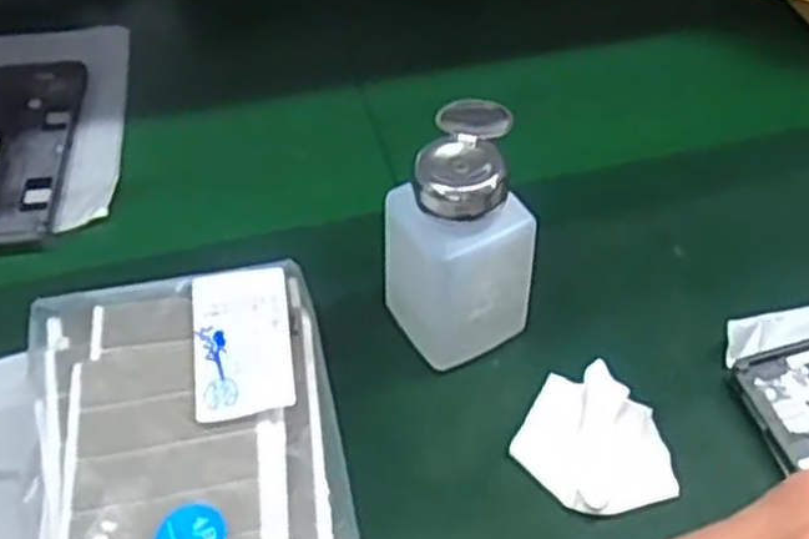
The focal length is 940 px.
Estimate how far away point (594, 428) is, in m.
0.411
